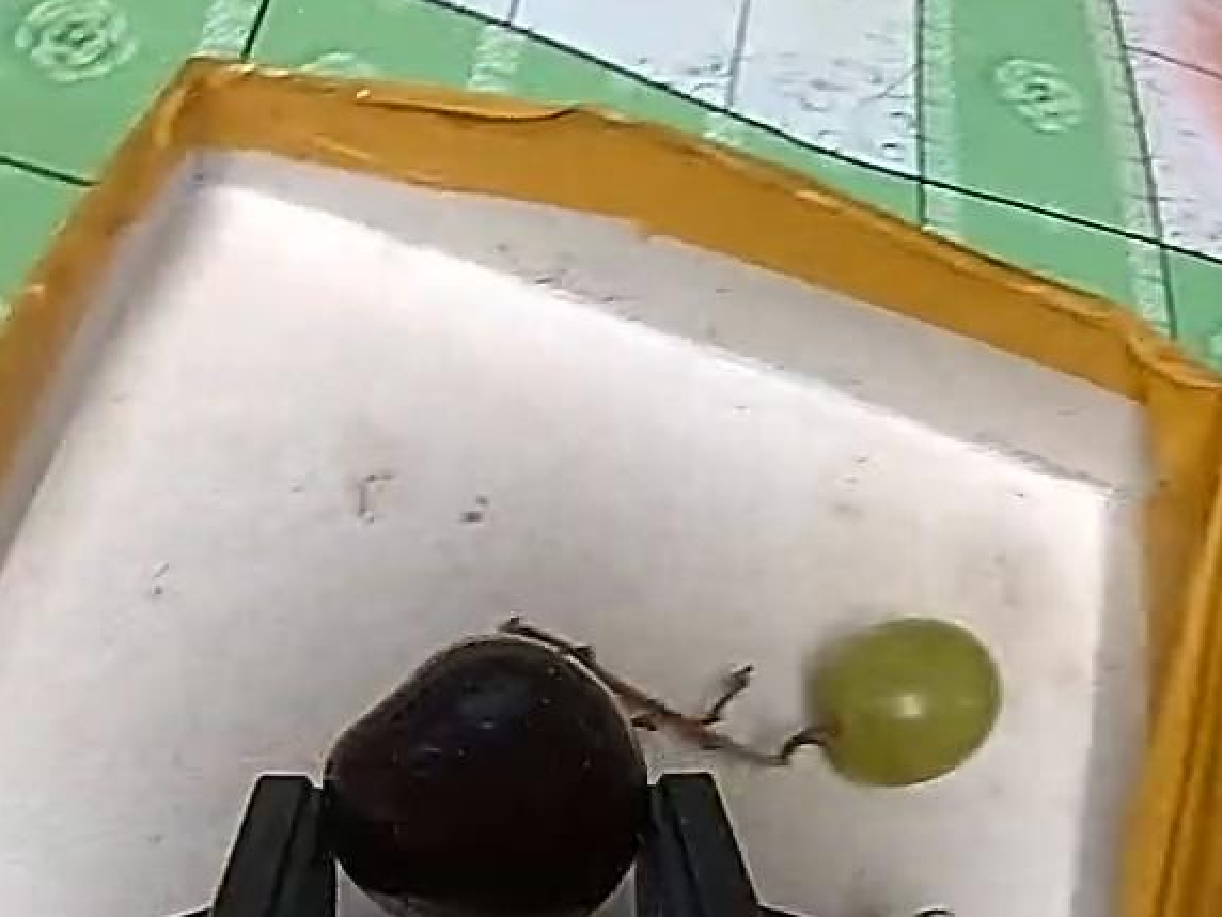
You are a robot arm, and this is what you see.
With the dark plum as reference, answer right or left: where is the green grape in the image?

Right.

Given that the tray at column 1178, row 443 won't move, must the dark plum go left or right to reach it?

Right.

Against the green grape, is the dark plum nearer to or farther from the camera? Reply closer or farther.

Closer.

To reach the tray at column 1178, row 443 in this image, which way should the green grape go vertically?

Up.

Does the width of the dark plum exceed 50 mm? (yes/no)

No.

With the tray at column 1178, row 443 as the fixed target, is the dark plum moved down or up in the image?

Up.

